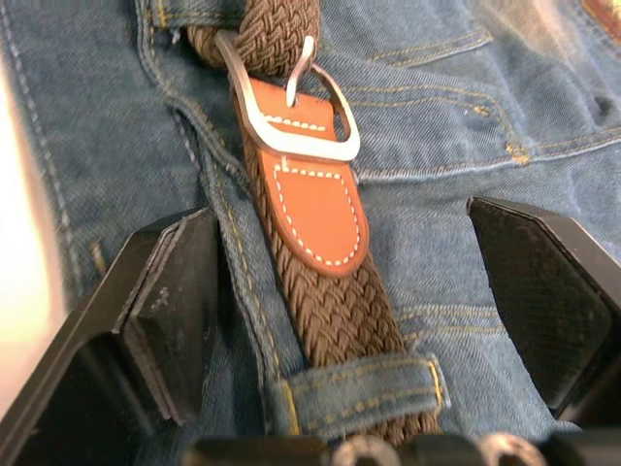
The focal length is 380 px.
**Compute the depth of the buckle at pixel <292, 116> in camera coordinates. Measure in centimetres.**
11.4 cm.

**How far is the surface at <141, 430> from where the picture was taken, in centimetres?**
6.6 cm.

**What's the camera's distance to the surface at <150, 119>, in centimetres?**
10.9 cm.

